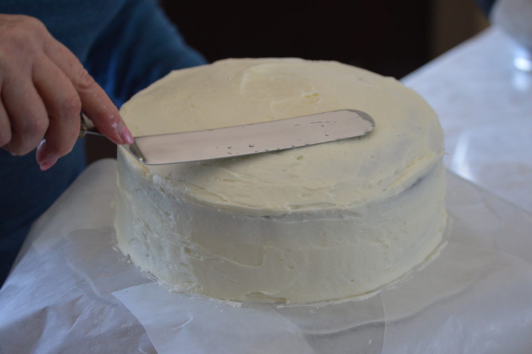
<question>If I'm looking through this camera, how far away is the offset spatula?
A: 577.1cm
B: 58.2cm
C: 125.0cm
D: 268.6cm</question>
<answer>B: 58.2cm</answer>
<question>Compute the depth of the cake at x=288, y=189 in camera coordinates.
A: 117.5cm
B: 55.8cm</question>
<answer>B: 55.8cm</answer>
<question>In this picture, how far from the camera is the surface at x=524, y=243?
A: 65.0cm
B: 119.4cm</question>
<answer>A: 65.0cm</answer>
